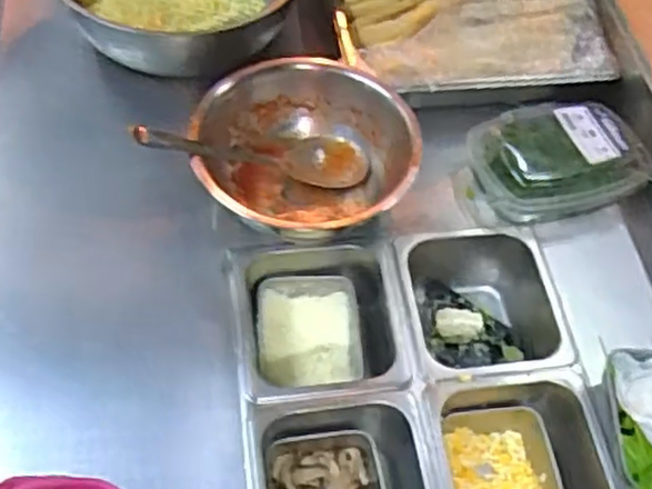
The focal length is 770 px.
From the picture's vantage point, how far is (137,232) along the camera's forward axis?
85.2 cm

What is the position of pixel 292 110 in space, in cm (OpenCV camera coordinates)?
(-3.9, -15.6, 89.6)

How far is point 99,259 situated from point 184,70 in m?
0.256

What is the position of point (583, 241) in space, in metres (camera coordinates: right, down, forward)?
(0.293, -0.003, 0.872)

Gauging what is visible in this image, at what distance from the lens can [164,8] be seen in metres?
1.001

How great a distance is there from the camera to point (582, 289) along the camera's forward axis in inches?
32.67

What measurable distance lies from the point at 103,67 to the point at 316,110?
0.315m

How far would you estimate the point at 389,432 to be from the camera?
0.719 m

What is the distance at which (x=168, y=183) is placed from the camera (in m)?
0.849

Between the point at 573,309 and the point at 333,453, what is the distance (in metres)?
0.294

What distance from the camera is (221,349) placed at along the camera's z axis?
0.792 m

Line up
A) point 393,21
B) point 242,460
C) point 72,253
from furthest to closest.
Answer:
point 393,21, point 72,253, point 242,460

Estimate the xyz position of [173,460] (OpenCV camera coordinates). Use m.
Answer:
(-0.137, 0.195, 0.695)

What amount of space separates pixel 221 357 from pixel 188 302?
0.077m

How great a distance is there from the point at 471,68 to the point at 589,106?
0.467 feet

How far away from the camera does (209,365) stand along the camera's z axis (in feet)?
2.567

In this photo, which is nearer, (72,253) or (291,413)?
(291,413)

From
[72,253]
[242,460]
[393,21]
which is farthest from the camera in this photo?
[393,21]

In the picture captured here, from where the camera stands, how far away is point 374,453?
0.738m

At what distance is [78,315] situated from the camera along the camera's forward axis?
0.817 m

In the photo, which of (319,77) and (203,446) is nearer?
(203,446)

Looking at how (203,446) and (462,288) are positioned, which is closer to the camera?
(203,446)

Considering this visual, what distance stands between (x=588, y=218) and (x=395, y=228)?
24.5 cm
